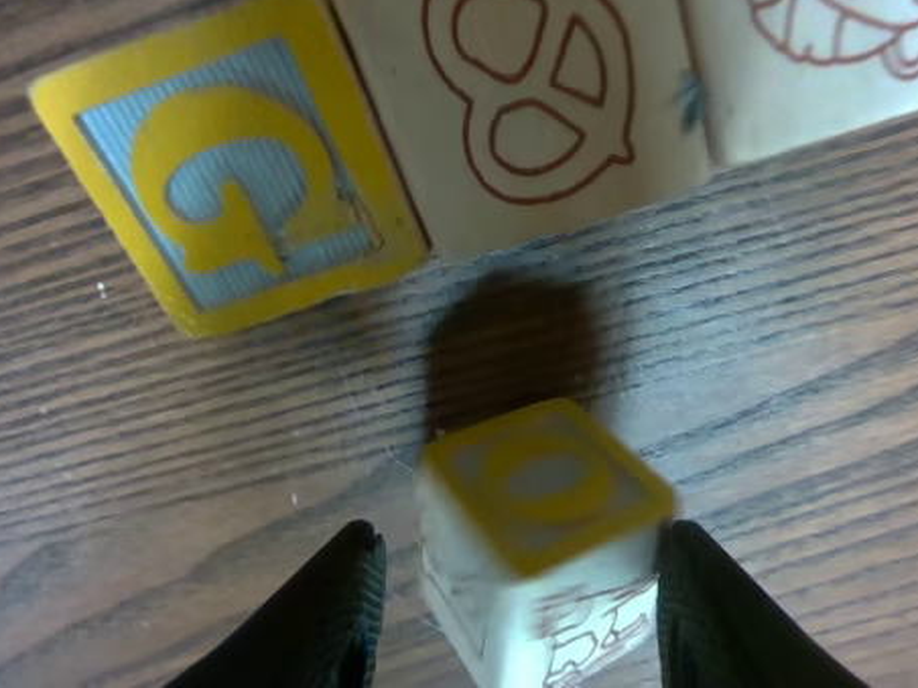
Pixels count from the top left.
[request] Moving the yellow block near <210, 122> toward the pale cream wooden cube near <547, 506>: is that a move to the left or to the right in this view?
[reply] Right.
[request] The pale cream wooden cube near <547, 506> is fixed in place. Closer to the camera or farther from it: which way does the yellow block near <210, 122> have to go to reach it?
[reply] Farther.
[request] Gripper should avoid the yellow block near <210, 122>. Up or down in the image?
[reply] Down.
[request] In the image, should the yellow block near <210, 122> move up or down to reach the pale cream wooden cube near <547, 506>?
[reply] Down.
